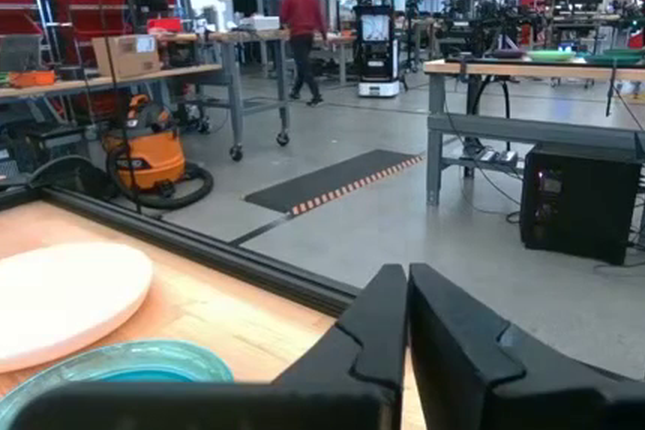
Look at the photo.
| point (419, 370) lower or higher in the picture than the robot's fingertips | lower |
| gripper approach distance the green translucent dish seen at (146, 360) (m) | 0.191 |
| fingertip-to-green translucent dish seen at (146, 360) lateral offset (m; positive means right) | -0.163 |
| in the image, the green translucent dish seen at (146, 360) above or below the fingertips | below |
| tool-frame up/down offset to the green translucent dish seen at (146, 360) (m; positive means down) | 0.176 |
